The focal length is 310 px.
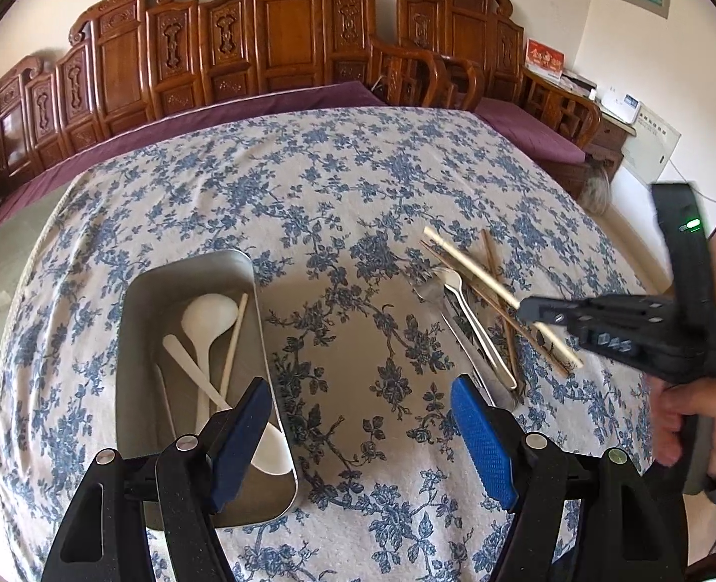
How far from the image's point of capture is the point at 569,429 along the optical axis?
214 mm

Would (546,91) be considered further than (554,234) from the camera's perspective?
Yes

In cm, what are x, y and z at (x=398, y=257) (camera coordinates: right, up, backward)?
(4.3, 3.6, -32.5)

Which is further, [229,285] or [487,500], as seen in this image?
[229,285]

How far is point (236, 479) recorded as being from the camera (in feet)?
0.242

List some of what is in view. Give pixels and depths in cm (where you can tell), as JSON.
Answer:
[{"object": "metal tray", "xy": [133, 312], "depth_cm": 21.4}, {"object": "pale chopstick", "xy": [231, 345], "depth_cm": 24.2}, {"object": "white cabinet", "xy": [652, 142]}, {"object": "cloth-covered table", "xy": [363, 172], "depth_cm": 42.5}]

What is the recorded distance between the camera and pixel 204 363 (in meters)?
0.224

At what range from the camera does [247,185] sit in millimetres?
393

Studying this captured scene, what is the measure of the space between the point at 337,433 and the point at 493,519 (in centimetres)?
14.4

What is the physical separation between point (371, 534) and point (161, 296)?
0.877ft

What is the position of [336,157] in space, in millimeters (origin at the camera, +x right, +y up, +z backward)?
(-34, 209, -448)

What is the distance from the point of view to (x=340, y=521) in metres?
0.171

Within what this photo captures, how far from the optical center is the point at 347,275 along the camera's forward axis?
0.304 metres

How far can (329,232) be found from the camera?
0.341 meters

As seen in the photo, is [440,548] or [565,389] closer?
[440,548]

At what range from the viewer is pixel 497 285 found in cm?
29.5

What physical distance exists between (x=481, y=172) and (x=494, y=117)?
0.708 meters

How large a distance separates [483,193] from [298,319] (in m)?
0.334
